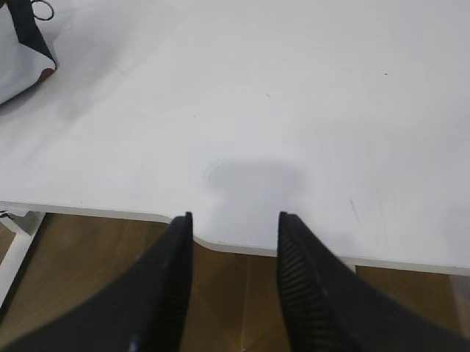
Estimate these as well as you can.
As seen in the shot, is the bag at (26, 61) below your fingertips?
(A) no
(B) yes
A
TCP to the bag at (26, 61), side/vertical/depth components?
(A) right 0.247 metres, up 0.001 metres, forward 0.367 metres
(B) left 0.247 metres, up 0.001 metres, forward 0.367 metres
B
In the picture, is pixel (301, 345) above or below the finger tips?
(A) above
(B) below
B
